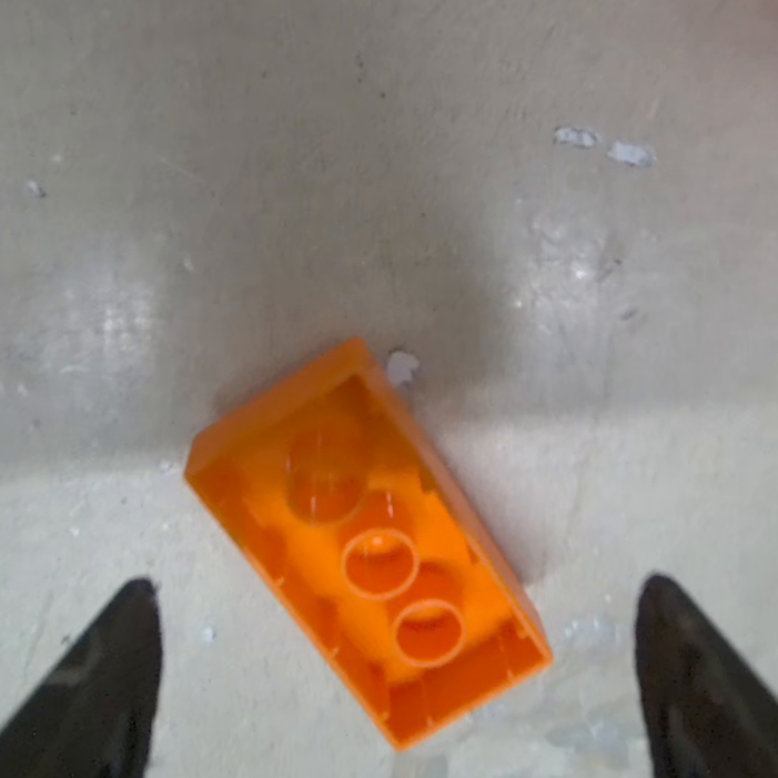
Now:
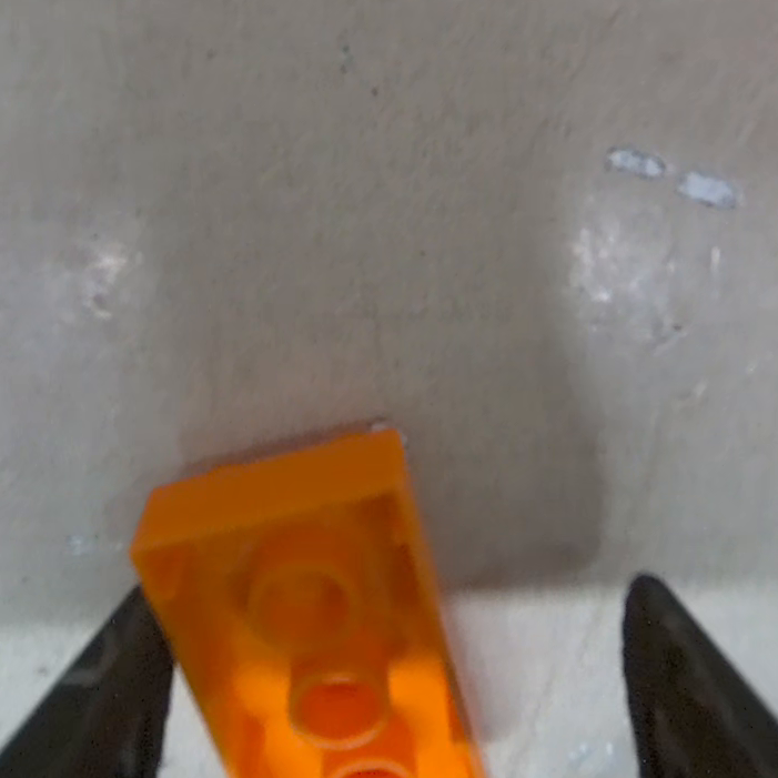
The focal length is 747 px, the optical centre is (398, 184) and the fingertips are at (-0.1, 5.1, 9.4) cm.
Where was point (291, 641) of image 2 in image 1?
[334, 523]
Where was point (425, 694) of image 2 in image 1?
[446, 554]
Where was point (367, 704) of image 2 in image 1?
[406, 560]
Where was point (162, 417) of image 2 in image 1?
[231, 355]
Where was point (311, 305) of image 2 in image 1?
[342, 259]
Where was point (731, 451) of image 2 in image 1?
[668, 358]
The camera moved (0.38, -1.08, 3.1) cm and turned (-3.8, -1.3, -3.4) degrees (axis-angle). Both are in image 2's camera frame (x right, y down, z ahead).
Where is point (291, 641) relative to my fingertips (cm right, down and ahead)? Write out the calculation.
Same point in image 1: (334, 523)
Lens distortion: small
Without the rotation = (334, 523) rotated by (3.8, 1.3, 3.4) degrees = (335, 461)
Disparity in y = 461 - 641 = -180 px
Pixels from centre = 461 - 184 = 277 px
Depth = (focal length * move down - pixels from centre * move ahead) / disparity = (747 * (-1.08) - 277 * 3.1) / (-180) = (-806.76 - 858.7) / (-180) = -1665.46 / (-180) = 9.3 cm
Right of the camera ~ -1.3 cm
Down from the camera ~ 5.3 cm
Offset = (right, down, depth) - fingertips = (-1.3, 5.3, 9.3) - (-0.1, 5.1, 9.4) = (-1.2, 0.2, -0.1) cm
Would closing now pinch that exact spot? yes
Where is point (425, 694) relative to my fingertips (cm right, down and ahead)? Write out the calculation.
Same point in image 1: (446, 554)
Lens distortion: small
Without the rotation = (446, 554) rotated by (3.8, 1.3, 3.4) degrees = (441, 497)
Disparity in y = 497 - 694 = -197 px
Pixels from centre = 497 - 184 = 313 px
Depth = (focal length * move down - pixels from centre * move ahead) / disparity = (747 * (-1.08) - 313 * 3.1) / (-197) = (-806.76 - 970.3) / (-197) = -1777.06 / (-197) = 9.0 cm
Right of the camera ~ 0.3 cm
Down from the camera ~ 5.8 cm
Offset = (right, down, depth) - fingertips = (0.3, 5.8, 9.0) - (-0.1, 5.1, 9.4) = (0.4, 0.7, -0.4) cm
Would closing now pinch that exact spot? yes
